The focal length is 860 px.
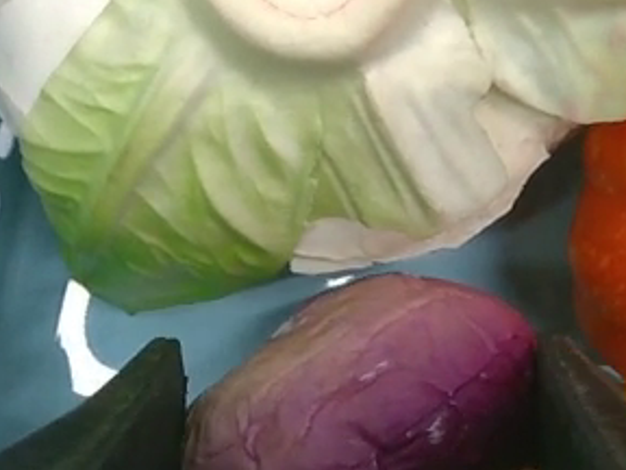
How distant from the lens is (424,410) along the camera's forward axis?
11.7cm

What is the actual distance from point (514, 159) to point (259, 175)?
0.043m

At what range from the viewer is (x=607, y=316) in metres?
0.158

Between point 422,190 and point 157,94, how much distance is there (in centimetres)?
4.4

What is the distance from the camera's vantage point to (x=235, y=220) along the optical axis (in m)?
0.145

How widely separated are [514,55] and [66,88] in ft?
0.232

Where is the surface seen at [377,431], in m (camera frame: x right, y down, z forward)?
(0.009, 0.027, 0.115)

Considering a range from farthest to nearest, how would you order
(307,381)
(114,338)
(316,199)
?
(114,338)
(316,199)
(307,381)

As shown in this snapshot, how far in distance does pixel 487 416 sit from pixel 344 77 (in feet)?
0.177

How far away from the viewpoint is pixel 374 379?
11.8cm

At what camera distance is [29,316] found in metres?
0.195

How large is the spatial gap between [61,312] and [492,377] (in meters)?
0.110

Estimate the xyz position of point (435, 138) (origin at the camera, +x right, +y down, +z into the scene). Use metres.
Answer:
(0.019, -0.015, 0.132)

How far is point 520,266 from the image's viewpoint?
0.660 feet

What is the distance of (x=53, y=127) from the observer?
14.3cm

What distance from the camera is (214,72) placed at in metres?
0.132

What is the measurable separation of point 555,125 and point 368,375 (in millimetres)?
59

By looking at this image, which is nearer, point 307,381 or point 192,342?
point 307,381

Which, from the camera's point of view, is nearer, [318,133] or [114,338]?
[318,133]

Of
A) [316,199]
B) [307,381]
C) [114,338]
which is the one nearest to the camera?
[307,381]

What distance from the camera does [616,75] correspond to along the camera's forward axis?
137mm

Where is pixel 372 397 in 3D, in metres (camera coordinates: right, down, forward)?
(0.008, 0.022, 0.116)
